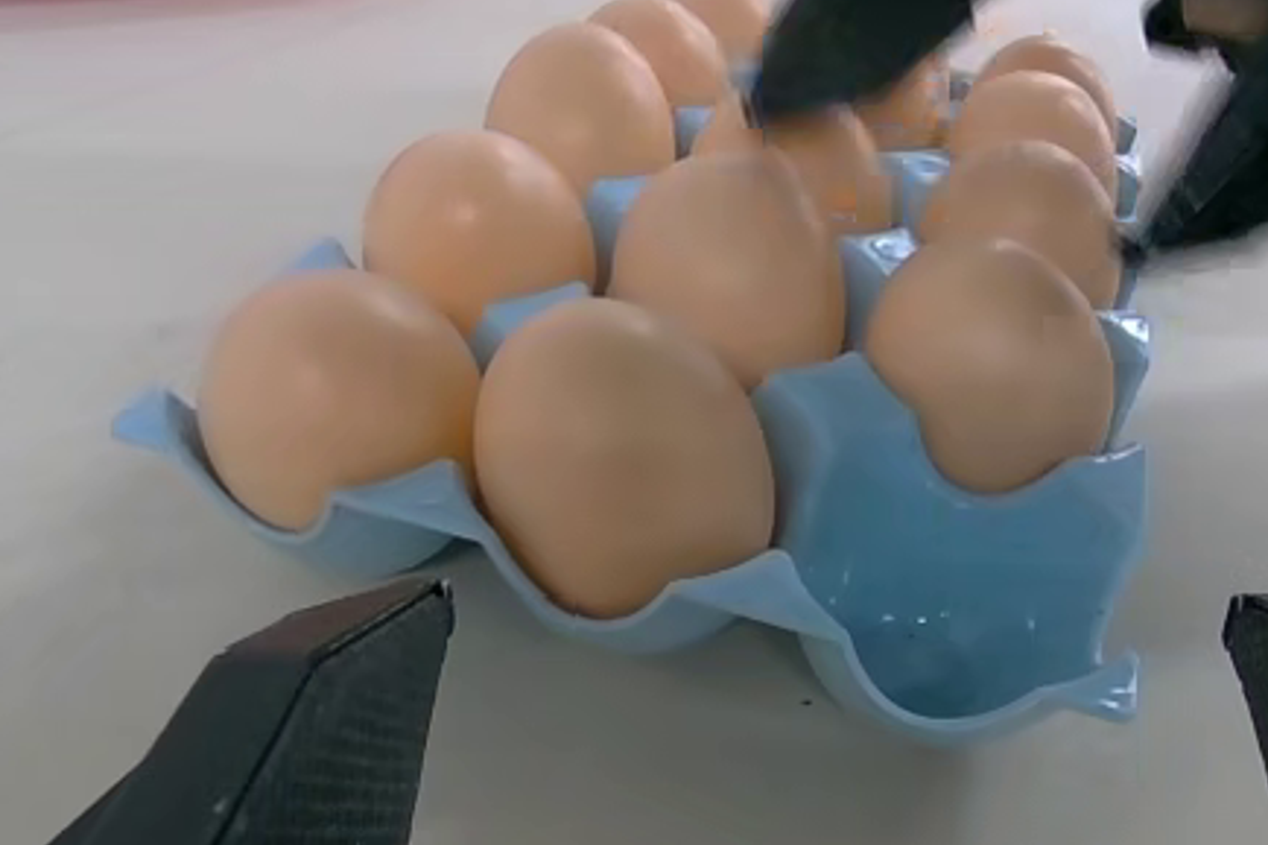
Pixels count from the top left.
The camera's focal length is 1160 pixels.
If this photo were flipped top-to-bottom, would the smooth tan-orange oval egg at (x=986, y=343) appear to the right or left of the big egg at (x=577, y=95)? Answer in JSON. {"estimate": "right"}
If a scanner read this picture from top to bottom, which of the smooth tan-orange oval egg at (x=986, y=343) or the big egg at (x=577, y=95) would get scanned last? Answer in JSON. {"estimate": "the smooth tan-orange oval egg"}
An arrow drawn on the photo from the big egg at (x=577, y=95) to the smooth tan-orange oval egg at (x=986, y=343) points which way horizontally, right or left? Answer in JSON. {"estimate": "right"}
